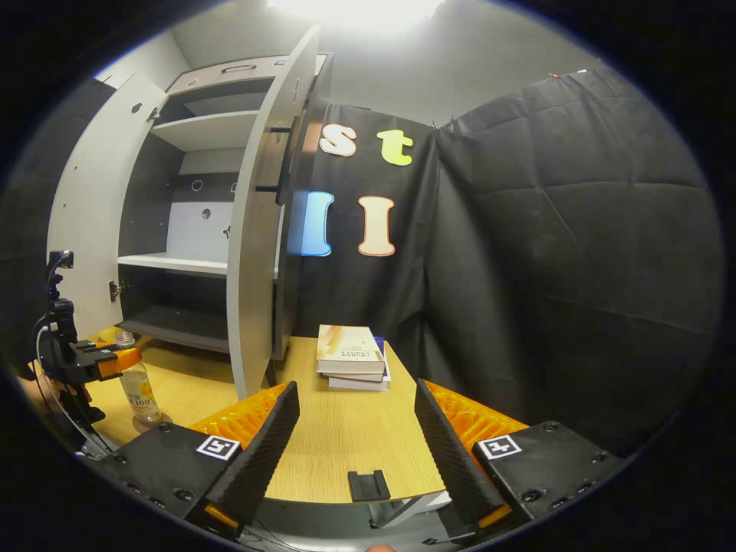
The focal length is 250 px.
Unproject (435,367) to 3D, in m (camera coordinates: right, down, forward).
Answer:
(0.303, 0.454, 0.972)

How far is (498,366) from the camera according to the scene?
0.709 meters

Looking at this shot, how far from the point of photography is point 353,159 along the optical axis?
1.005 m

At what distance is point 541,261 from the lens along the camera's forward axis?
61.1 cm

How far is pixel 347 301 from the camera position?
3.368ft

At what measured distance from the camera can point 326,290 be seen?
38.87 inches

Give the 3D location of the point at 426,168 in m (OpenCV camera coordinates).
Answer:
(0.315, -0.643, 1.142)

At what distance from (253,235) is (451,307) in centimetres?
84.4

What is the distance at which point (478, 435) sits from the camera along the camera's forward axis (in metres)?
0.077

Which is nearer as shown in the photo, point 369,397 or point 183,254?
point 369,397

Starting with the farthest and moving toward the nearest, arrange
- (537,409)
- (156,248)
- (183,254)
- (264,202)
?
(183,254), (156,248), (537,409), (264,202)

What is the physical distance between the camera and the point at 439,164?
1112 millimetres

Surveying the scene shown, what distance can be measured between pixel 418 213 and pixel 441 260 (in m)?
0.292

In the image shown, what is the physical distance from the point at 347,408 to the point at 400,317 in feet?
2.122

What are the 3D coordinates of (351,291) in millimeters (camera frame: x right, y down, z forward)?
(-70, 76, 1028)

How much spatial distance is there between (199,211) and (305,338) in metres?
0.687

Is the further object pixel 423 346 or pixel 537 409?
pixel 423 346

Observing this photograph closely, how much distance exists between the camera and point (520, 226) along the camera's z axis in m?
0.687

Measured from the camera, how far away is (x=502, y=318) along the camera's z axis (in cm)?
73.7

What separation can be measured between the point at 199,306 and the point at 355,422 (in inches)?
27.92

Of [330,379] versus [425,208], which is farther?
[425,208]

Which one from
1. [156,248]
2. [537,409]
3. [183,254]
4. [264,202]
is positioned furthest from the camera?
[183,254]

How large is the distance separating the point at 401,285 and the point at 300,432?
833 mm
